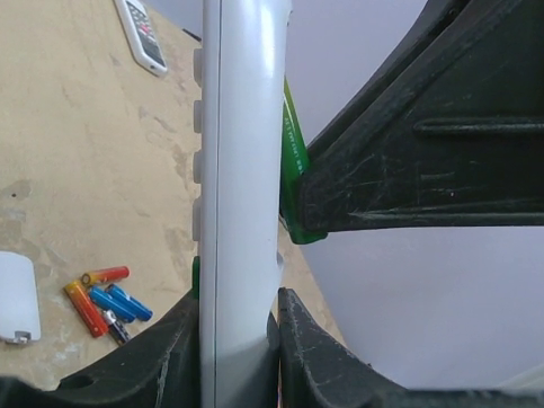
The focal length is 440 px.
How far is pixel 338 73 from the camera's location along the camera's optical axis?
2.724 feet

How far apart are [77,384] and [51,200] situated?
11.69 inches

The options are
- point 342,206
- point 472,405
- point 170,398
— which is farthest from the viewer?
point 342,206

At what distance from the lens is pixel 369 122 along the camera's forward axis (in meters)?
0.105

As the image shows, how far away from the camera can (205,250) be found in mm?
95

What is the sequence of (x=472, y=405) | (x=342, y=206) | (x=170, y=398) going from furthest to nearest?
(x=342, y=206) → (x=170, y=398) → (x=472, y=405)

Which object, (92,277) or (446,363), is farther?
(446,363)

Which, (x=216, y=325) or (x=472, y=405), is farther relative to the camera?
(x=216, y=325)

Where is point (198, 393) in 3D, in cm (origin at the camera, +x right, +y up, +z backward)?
(-1.9, -4.8, -10.8)

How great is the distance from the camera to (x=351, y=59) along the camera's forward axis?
2.697 feet

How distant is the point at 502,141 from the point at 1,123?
0.343 m

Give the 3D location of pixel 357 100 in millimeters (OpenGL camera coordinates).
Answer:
(23, 28, -121)

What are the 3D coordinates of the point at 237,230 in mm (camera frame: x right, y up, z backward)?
(-7, -6, -94)

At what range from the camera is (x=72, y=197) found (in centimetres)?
35.4

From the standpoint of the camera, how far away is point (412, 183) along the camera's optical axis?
10.8 centimetres

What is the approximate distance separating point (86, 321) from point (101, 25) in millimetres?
403

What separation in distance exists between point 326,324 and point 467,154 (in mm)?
657

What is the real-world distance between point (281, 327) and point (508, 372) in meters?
0.756

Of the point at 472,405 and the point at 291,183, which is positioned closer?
the point at 472,405

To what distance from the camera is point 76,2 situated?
525 mm

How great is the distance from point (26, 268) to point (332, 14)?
738 mm

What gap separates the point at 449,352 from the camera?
740mm

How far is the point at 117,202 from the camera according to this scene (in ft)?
1.325
